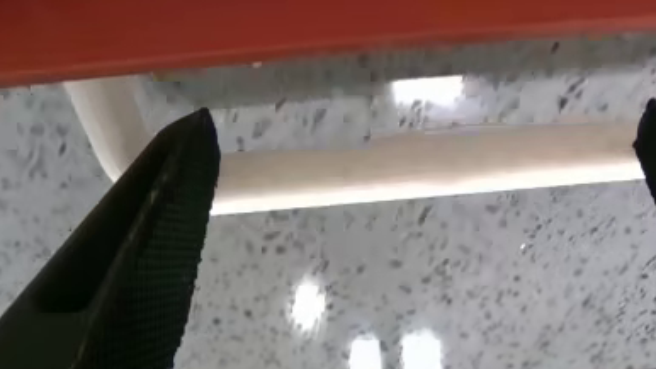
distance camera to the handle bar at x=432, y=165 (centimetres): 12.8
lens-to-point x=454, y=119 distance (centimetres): 15.4
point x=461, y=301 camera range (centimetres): 20.1
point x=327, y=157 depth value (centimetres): 13.4
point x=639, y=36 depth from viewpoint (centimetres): 13.8
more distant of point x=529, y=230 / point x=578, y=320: point x=578, y=320
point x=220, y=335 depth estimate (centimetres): 21.2
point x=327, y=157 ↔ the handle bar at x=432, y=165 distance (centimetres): 2.6
